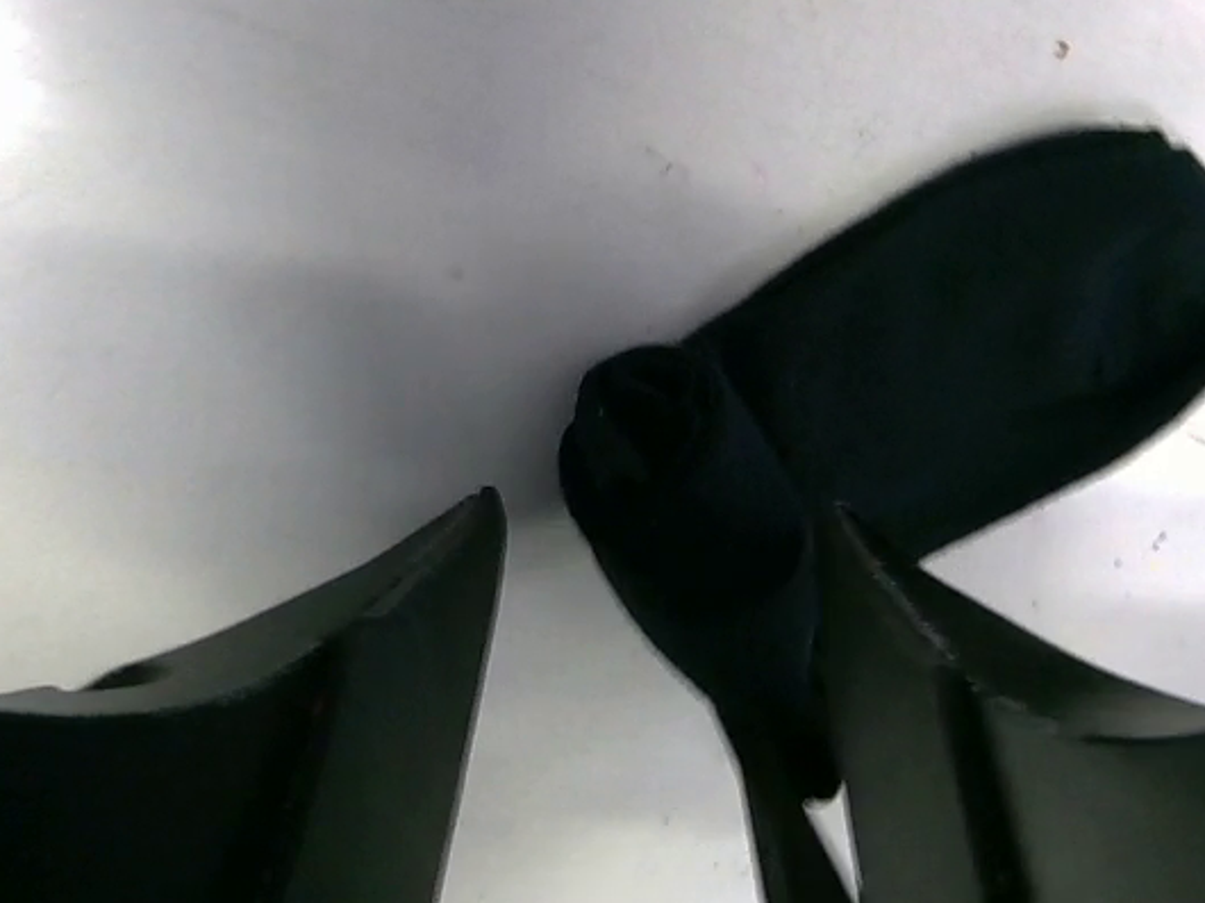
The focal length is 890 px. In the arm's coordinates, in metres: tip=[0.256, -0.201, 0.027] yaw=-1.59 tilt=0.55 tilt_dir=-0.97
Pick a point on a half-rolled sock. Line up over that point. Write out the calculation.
Half-rolled sock: pixel (969, 365)
Spot straight below the gripper: (651, 510)
Error right in the picture: about 0.070 m
Error up in the picture: about 0.009 m
Picture right, in the arm's axes = (cos(yaw), sin(yaw)) = (cos(-1.59), sin(-1.59)) = (-0.019, -1.000)
Picture up, in the arm's axes = (-sin(yaw), cos(yaw)) = (1.000, -0.019)
Move = error right * picture right + error up * picture up = 0.070 * (-0.019, -1.000) + 0.009 * (1.000, -0.019) = (0.008, -0.070) m
New position = tip + move = (0.256, -0.201) + (0.008, -0.070) = (0.264, -0.271) m
Length of the move = sqrt(0.008^2 + (-0.070)^2) = 0.070 m
Already lined up (within 0.02 m)? 0.070 >= 0.02, so no
